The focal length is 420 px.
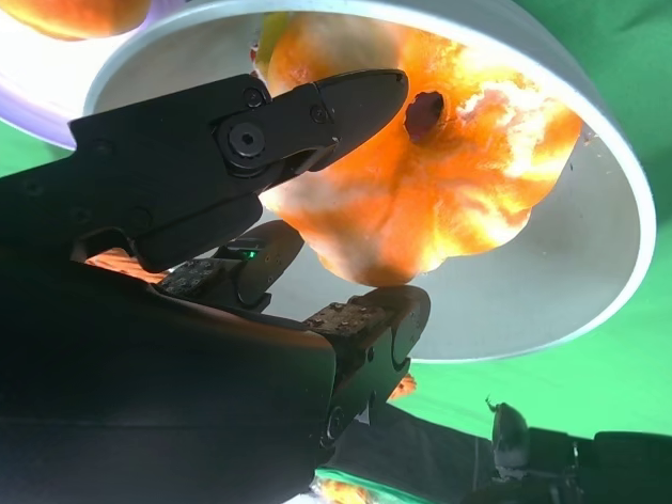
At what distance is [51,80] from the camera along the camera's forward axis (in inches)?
9.66

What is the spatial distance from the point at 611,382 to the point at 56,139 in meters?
0.51

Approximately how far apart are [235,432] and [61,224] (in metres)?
0.04

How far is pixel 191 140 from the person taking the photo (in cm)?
7.6

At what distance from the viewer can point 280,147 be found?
0.08 m

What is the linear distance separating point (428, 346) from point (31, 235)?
202mm

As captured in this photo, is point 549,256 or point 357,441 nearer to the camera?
point 549,256

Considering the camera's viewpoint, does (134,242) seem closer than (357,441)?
Yes

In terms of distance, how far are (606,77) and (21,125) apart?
31.4 centimetres

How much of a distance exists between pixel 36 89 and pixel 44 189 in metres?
0.25

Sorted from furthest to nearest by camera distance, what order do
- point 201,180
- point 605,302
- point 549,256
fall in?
point 549,256
point 605,302
point 201,180

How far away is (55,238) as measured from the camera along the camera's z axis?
62 millimetres

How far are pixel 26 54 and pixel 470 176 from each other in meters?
0.26

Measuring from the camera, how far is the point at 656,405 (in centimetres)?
41.8

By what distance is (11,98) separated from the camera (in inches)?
9.89

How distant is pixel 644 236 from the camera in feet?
0.42

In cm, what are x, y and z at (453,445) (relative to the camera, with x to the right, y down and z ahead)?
(26.6, 44.0, 93.5)

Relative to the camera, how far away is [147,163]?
7.1cm

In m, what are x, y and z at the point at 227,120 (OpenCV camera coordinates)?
(-0.021, -0.025, 0.079)

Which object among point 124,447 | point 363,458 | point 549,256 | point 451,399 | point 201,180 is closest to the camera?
point 124,447

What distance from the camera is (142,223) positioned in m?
0.07

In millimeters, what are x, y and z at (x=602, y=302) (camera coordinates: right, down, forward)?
(106, 20, 164)

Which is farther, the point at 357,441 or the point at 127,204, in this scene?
the point at 357,441
